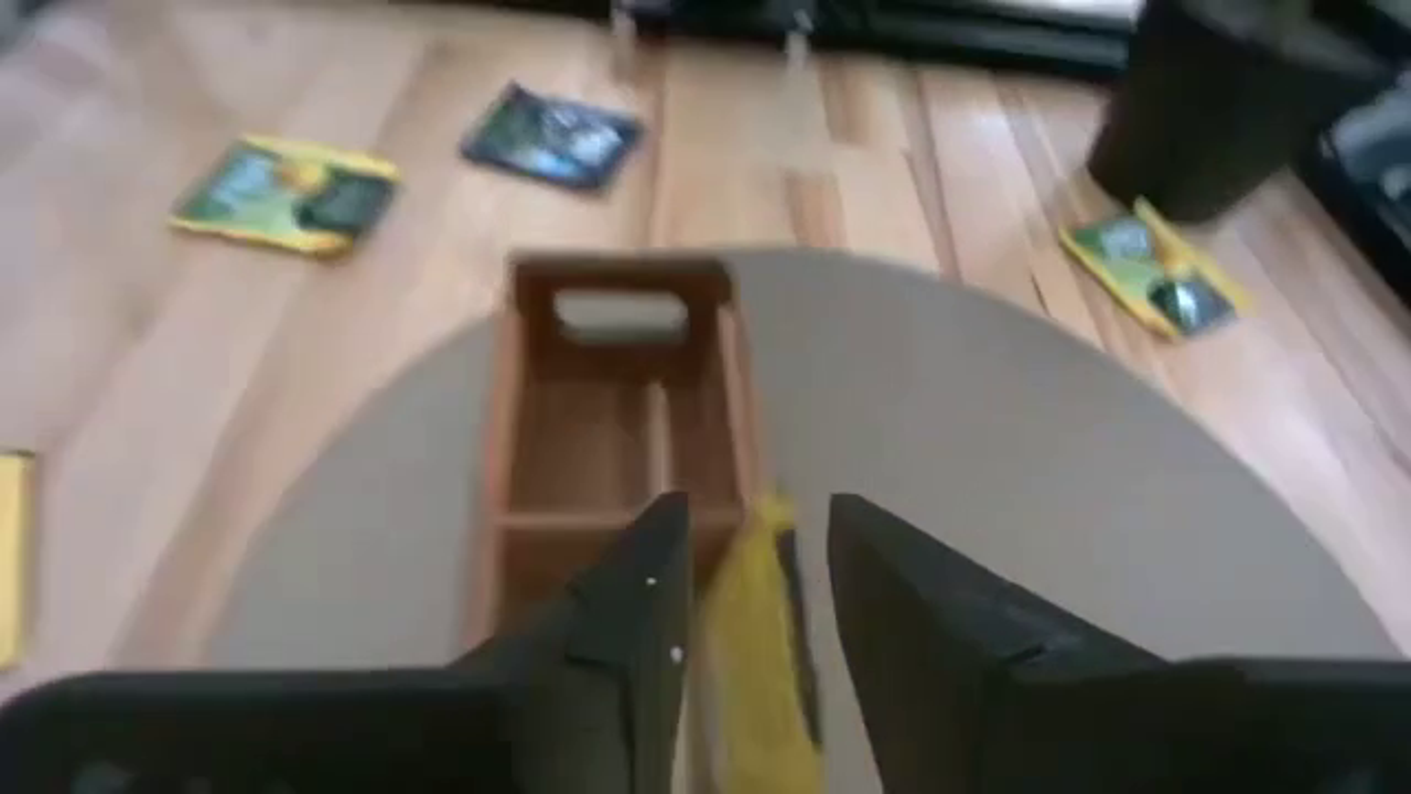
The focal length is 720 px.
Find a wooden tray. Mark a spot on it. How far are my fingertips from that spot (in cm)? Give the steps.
Where the fingertips would meet: at (769, 524), depth ≈ 10.9 cm
Wooden tray: at (620, 404), depth ≈ 25.8 cm
Forward = object depth - fingertip depth = 25.8 - 10.9 = 14.9 cm
Right of the fingertips ≈ -3.9 cm
Down from the fingertips ≈ -1.7 cm
Total distance = sqrt(forward^2 + right^2 + down^2) = sqrt(14.9^2 + (-3.9)^2 + (-1.7)^2) = 15.5 cm
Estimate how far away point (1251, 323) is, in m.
0.34
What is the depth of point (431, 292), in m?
0.29
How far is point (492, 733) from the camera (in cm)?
3.5
